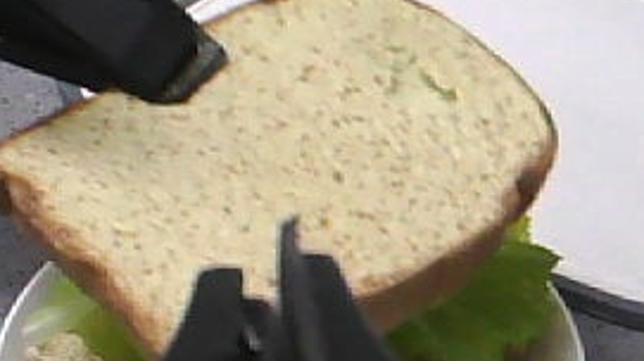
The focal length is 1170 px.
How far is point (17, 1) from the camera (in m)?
0.331
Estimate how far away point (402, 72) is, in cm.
36.0
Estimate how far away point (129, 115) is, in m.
0.343
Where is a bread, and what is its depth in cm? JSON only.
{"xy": [360, 119], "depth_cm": 34.6}
